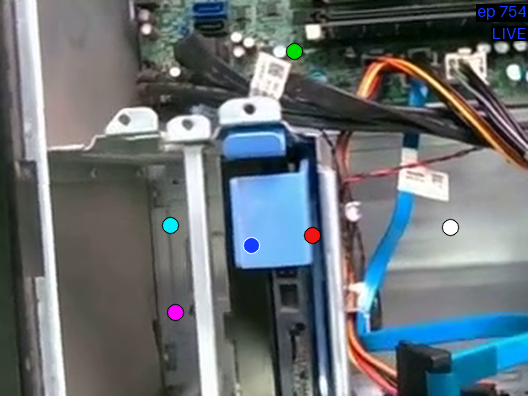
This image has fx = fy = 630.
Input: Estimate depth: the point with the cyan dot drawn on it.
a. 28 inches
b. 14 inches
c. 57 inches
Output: b.
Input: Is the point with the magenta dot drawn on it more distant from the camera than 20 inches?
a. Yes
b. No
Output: b.
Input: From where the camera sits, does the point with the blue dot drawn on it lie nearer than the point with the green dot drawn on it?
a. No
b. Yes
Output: b.
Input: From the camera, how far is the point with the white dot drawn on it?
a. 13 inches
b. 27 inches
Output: a.
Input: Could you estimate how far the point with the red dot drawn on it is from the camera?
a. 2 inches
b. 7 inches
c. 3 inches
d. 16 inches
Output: b.
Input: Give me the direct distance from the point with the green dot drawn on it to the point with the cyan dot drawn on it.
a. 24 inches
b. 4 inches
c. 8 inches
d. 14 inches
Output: b.
